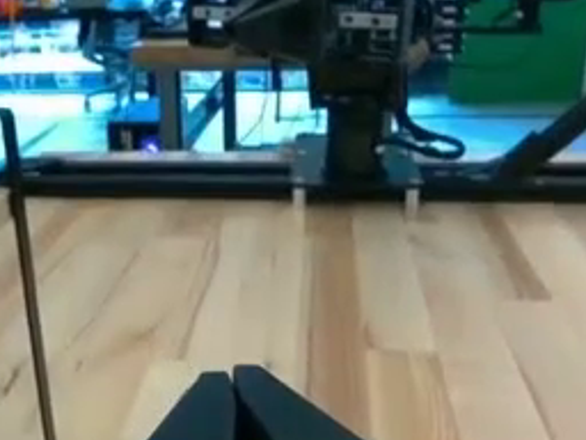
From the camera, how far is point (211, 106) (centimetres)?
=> About 289.1 centimetres
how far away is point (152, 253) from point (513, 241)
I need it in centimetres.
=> About 30.4 centimetres
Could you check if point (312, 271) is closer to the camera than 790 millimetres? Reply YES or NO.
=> YES
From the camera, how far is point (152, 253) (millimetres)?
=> About 621 millimetres
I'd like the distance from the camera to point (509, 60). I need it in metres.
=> About 4.791 metres
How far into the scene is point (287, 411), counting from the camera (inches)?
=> About 3.5 inches
